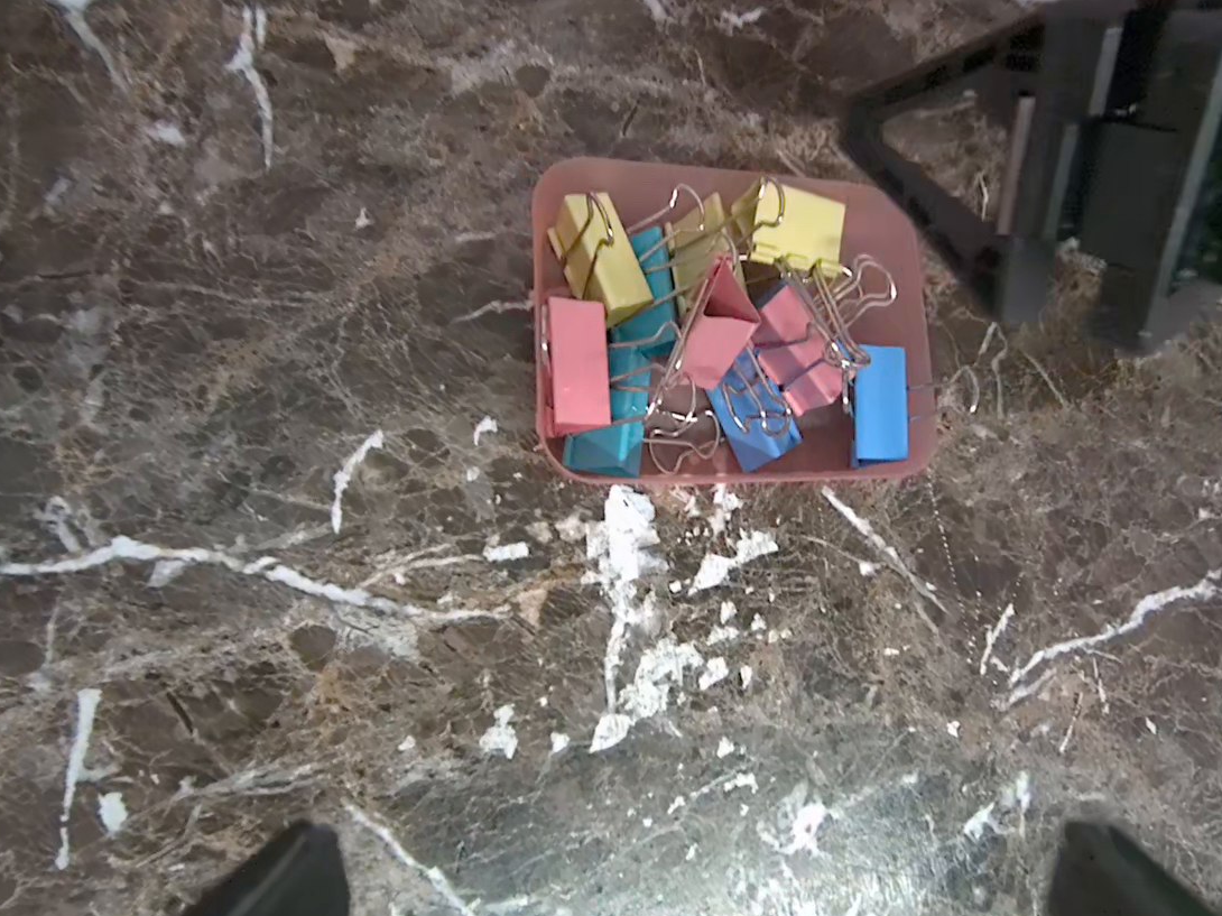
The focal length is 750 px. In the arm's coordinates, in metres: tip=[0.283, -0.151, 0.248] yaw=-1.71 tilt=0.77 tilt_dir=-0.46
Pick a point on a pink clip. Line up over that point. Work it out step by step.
Pink clip: pixel (577, 361)
Spot straight below the gripper: (532, 708)
Offset right in the picture ≈ 0.008 m
Offset up in the picture ≈ 0.131 m
Picture right, in the arm's axes = (cos(yaw), sin(yaw)) = (cos(-1.71), sin(-1.71)) = (-0.139, -0.990)
Picture up, in the arm's axes = (-sin(yaw), cos(yaw)) = (0.990, -0.139)
Move = offset right × picture right + offset up × picture up = 0.008 × (-0.139, -0.990) + 0.131 × (0.990, -0.139) = (0.129, -0.026) m
Target = tip + move = (0.283, -0.151) + (0.129, -0.026) = (0.412, -0.177) m
Distance to move = √(0.129² + (-0.026)²) = 0.132 m
Already lined up (within 0.02 m)? 0.132 ≥ 0.02, so no
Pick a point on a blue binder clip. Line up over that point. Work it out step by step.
Blue binder clip: pixel (883, 379)
Spot straight below the gripper: (532, 708)
Offset right in the picture ≈ 0.150 m
Offset up in the picture ≈ 0.137 m
Picture right, in the arm's axes = (cos(yaw), sin(yaw)) = (cos(-1.71), sin(-1.71)) = (-0.139, -0.990)
Picture up, in the arm's axes = (-sin(yaw), cos(yaw)) = (0.990, -0.139)
Move = offset right × picture right + offset up × picture up = 0.150 × (-0.139, -0.990) + 0.137 × (0.990, -0.139) = (0.115, -0.168) m
Target = tip + move = (0.283, -0.151) + (0.115, -0.168) = (0.398, -0.319) m
Distance to move = √(0.115² + (-0.168)²) = 0.204 m
Already lined up (within 0.02 m)? 0.204 ≥ 0.02, so no
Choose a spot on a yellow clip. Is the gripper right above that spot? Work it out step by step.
Yellow clip: pixel (592, 244)
Spot straight below the gripper: (532, 708)
Offset right in the picture ≈ 0.012 m
Offset up in the picture ≈ 0.180 m
Picture right, in the arm's axes = (cos(yaw), sin(yaw)) = (cos(-1.71), sin(-1.71)) = (-0.139, -0.990)
Picture up, in the arm's axes = (-sin(yaw), cos(yaw)) = (0.990, -0.139)
Move = offset right × picture right + offset up × picture up = 0.012 × (-0.139, -0.990) + 0.180 × (0.990, -0.139) = (0.177, -0.037) m
Target = tip + move = (0.283, -0.151) + (0.177, -0.037) = (0.460, -0.188) m
Distance to move = √(0.177² + (-0.037)²) = 0.181 m
Lined up (within 0.02 m)? 0.181 ≥ 0.02, so no
